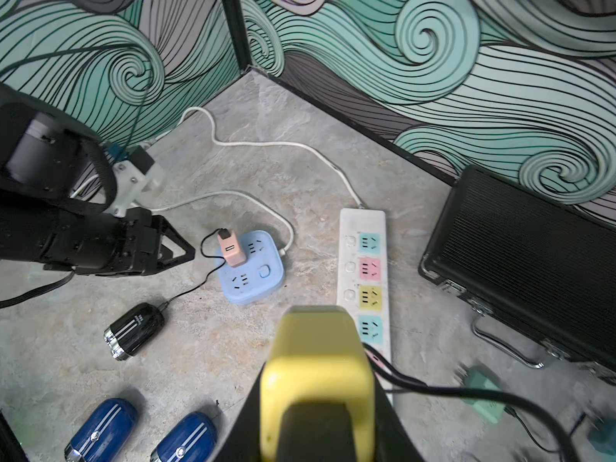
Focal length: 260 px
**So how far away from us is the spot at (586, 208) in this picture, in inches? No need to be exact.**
Roughly 16 in.

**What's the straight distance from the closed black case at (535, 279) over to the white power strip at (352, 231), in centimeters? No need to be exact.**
Roughly 27 cm.

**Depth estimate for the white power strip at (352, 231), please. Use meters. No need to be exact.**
Roughly 0.44 m.

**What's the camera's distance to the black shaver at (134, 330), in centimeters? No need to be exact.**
Roughly 37 cm.

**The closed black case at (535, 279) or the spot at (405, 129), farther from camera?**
The spot at (405, 129).

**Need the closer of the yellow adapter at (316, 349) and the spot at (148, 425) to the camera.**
The yellow adapter at (316, 349).

